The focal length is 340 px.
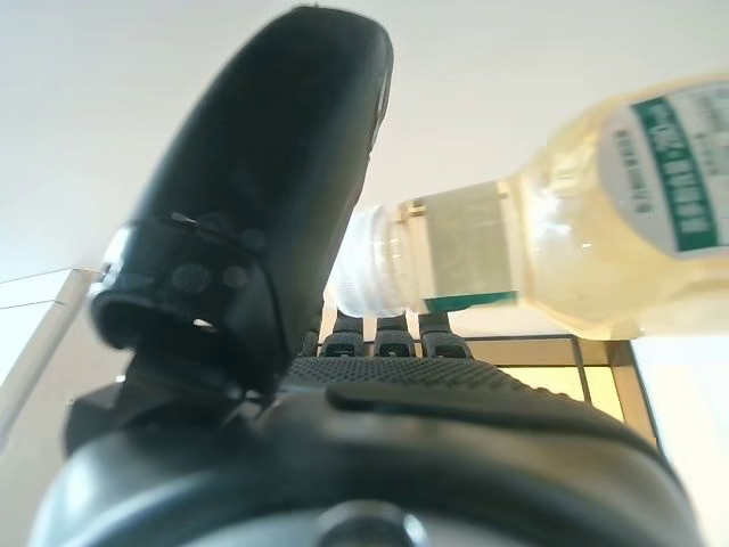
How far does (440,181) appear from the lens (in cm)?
29.7

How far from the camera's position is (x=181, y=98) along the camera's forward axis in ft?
0.87

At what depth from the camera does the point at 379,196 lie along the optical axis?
322mm

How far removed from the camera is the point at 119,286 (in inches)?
2.00

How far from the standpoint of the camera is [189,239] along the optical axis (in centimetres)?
5.3

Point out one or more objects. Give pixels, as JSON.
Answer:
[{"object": "bottle", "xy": [592, 228]}]
